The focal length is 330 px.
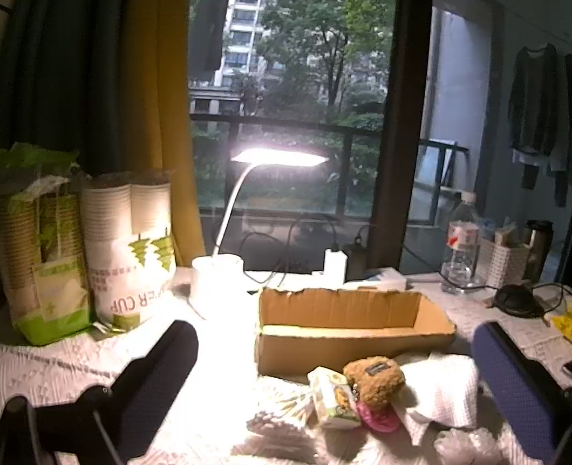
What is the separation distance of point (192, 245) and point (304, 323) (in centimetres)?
28.7

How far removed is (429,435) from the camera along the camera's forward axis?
0.267m

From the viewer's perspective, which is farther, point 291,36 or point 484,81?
point 484,81

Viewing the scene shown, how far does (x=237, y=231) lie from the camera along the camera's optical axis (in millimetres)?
777

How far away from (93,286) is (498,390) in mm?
483

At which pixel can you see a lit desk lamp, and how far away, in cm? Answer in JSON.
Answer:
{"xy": [216, 286], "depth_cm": 53.4}

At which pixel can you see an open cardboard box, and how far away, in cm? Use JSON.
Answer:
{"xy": [356, 325], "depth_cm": 50.2}

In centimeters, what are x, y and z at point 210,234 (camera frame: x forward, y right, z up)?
(74.9, -17.5, -0.4)

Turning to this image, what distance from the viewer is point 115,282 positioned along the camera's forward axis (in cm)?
41.3

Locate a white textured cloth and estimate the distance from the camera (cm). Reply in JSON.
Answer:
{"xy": [443, 392], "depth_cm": 30.8}

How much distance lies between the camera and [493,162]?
199.6 cm

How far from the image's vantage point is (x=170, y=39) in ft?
1.550

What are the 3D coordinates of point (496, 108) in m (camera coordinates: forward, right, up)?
(1.869, 1.461, 0.892)

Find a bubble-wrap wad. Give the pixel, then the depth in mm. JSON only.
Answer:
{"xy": [467, 449], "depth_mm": 225}

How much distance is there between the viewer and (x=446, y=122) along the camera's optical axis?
7.670 ft

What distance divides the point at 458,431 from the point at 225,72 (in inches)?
29.57

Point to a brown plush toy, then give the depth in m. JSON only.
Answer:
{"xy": [375, 378], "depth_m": 0.304}

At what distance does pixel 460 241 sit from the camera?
1.993 ft

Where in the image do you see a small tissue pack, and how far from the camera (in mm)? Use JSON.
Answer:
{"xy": [331, 398], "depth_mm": 299}

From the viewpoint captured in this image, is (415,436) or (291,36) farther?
(291,36)

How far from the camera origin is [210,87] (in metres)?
0.667

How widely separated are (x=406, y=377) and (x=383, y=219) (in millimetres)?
470

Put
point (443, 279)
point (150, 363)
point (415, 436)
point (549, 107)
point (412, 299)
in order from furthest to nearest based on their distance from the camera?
1. point (549, 107)
2. point (443, 279)
3. point (412, 299)
4. point (415, 436)
5. point (150, 363)
